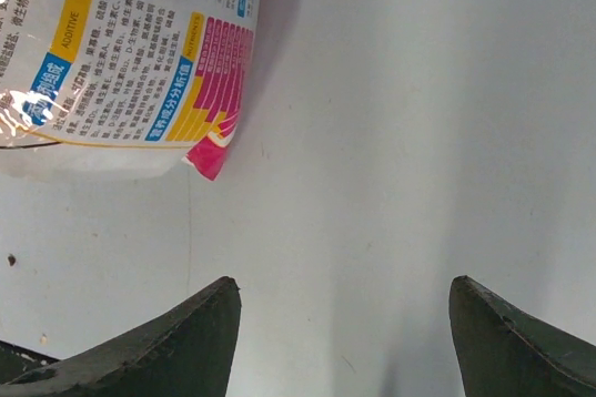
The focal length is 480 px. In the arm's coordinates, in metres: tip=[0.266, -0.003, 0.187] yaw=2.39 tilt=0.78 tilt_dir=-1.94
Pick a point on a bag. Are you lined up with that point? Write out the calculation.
Bag: pixel (71, 61)
Where the gripper would land if lowered straight down: (442, 210)
Offset right in the image ≈ -0.120 m
Offset up in the image ≈ 0.078 m
Image right, in the arm's axes = (cos(yaw), sin(yaw)) = (cos(2.39), sin(2.39)) = (-0.731, 0.683)
Image up, in the arm's axes = (-sin(yaw), cos(yaw)) = (-0.683, -0.731)
Move = offset right · image right + offset up · image up = -0.120 · (-0.731, 0.683) + 0.078 · (-0.683, -0.731) = (0.034, -0.139) m
New position = tip + move = (0.266, -0.003) + (0.034, -0.139) = (0.300, -0.142) m
Length of the move = √(0.034² + (-0.139)²) = 0.143 m
Lined up (within 0.02 m)? 0.143 ≥ 0.02, so no
